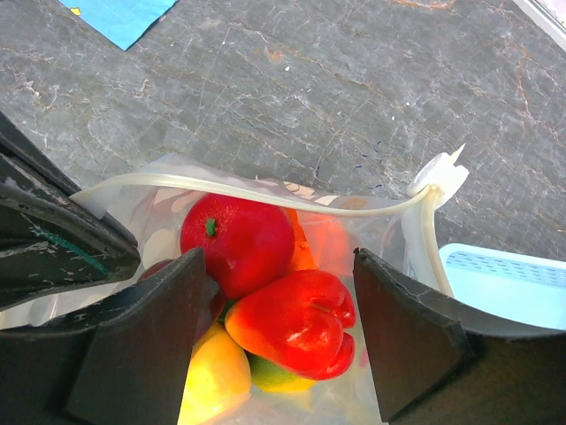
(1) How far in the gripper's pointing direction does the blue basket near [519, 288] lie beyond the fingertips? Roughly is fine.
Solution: 74 mm.
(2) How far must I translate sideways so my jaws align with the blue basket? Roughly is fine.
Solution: Estimate: 236 mm right.
